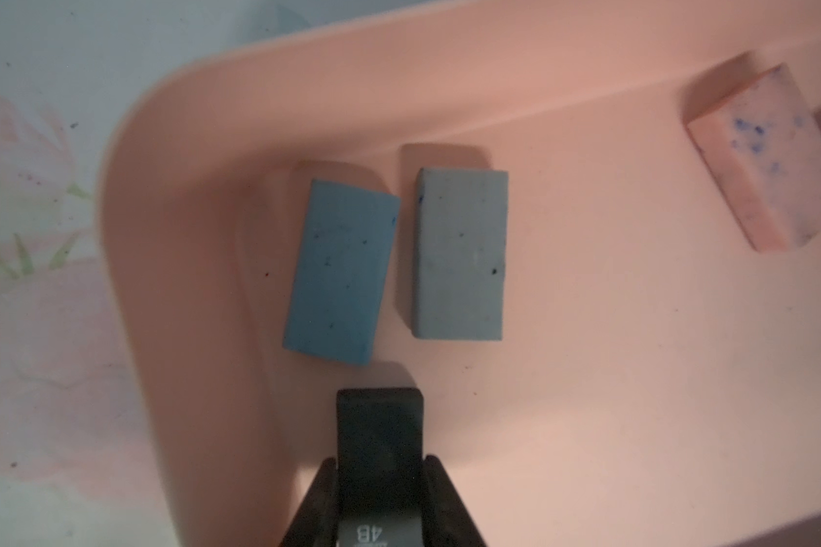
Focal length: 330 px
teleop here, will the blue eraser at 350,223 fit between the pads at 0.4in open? no
